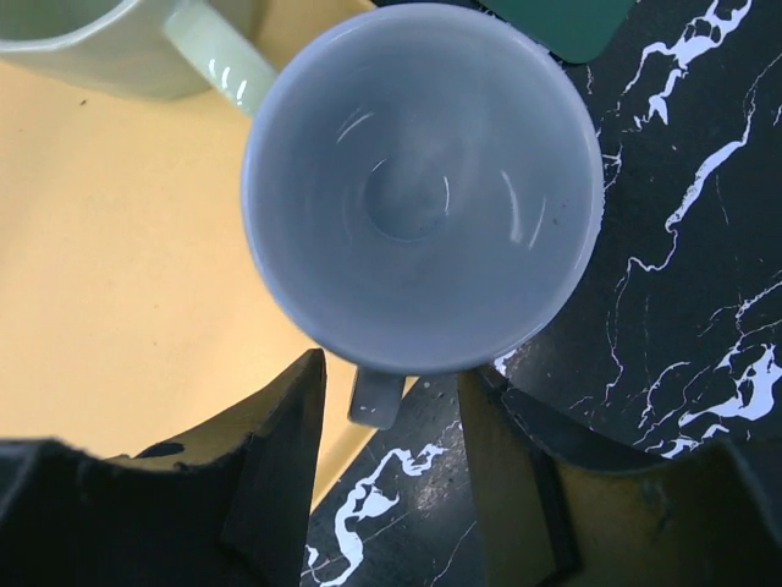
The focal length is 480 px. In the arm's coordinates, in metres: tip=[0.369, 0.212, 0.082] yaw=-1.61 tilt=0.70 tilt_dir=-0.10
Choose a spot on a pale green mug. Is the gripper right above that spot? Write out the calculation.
Pale green mug: at (155, 49)
Going straight down, the gripper lands at: (390, 361)
Offset right in the image: about -0.058 m
Offset up in the image: about 0.087 m
Image right, in the arm's axes = (cos(yaw), sin(yaw)) = (cos(-1.61), sin(-1.61)) = (-0.039, -0.999)
Image up, in the arm's axes = (-sin(yaw), cos(yaw)) = (0.999, -0.039)
Move = offset right * image right + offset up * image up = -0.058 * (-0.039, -0.999) + 0.087 * (0.999, -0.039) = (0.089, 0.055) m
Goal = tip + move = (0.369, 0.212) + (0.089, 0.055) = (0.458, 0.267) m
Distance to move = sqrt(0.089^2 + 0.055^2) = 0.105 m
Lined up (within 0.02 m)? 0.105 >= 0.02, so no
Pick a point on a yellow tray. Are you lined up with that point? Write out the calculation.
Yellow tray: at (142, 323)
Going straight down, the gripper lands at: (390, 361)
Offset right in the image: about -0.107 m
Offset up in the image: about -0.001 m
Image right, in the arm's axes = (cos(yaw), sin(yaw)) = (cos(-1.61), sin(-1.61)) = (-0.039, -0.999)
Image up, in the arm's axes = (-sin(yaw), cos(yaw)) = (0.999, -0.039)
Move = offset right * image right + offset up * image up = -0.107 * (-0.039, -0.999) + (-0.001) * (0.999, -0.039) = (0.003, 0.107) m
Goal = tip + move = (0.369, 0.212) + (0.003, 0.107) = (0.372, 0.319) m
Distance to move = sqrt(0.003^2 + 0.107^2) = 0.107 m
Lined up (within 0.02 m)? 0.107 >= 0.02, so no
